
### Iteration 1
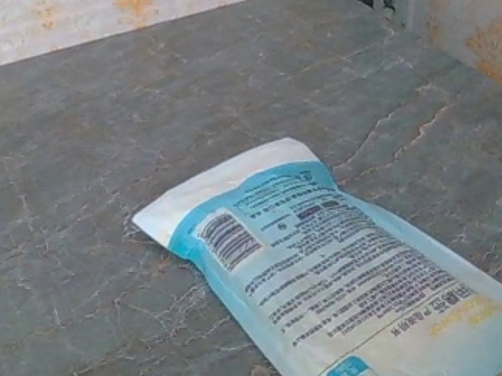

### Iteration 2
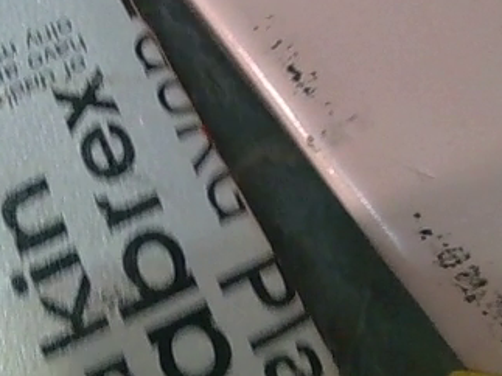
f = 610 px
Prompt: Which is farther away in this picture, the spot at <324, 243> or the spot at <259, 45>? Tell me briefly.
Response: The more distant is the spot at <324, 243>.

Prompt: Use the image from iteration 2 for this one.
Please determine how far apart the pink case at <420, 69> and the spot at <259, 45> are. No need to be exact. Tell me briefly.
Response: Around 26 millimeters, point to point.

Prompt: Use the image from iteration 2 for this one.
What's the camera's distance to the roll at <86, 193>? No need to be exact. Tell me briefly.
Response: 99 millimeters or so.

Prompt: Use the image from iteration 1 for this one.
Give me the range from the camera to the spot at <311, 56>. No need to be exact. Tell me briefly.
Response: I'd estimate 416 millimeters.

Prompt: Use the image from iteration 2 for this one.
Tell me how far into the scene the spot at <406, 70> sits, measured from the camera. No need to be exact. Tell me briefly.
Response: Its depth is about 97 millimeters.

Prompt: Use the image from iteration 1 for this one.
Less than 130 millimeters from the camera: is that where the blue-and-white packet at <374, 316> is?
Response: No.

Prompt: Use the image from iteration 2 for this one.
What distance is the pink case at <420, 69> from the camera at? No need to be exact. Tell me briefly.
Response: Maybe 97 millimeters.

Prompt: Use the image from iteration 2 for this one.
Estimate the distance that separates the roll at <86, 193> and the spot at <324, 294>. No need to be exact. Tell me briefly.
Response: 54 millimeters

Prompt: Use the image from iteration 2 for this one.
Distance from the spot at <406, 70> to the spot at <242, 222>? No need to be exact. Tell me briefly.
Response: 36 millimeters or so.

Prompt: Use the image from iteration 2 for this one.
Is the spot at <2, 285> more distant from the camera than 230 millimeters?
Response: No.

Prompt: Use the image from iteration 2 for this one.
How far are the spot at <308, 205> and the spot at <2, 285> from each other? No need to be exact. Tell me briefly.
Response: Estimated: 62 millimeters.

